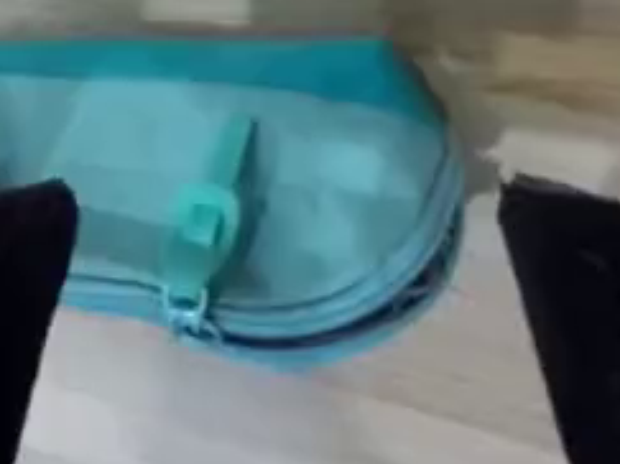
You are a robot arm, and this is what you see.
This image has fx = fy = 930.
From the camera's viewpoint, the farther of the point at (108, 225) and the point at (141, 419) is the point at (141, 419).
The camera sees the point at (338, 179) at a depth of 25 cm.
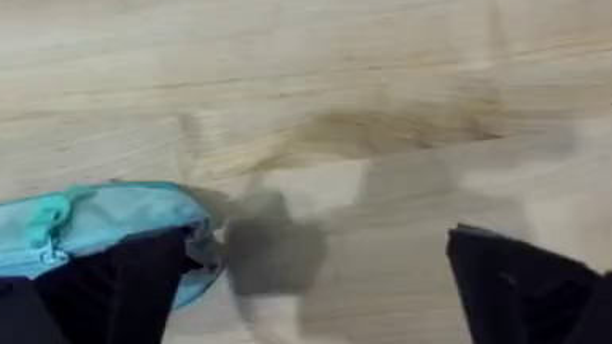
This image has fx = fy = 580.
The camera sees the point at (116, 70) at a depth of 38 cm.
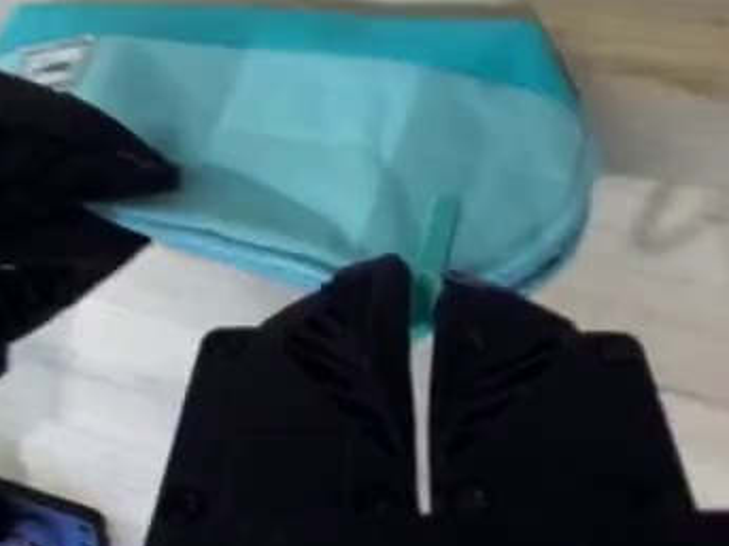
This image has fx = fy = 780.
The camera sees the point at (630, 13) at a depth of 24 cm.
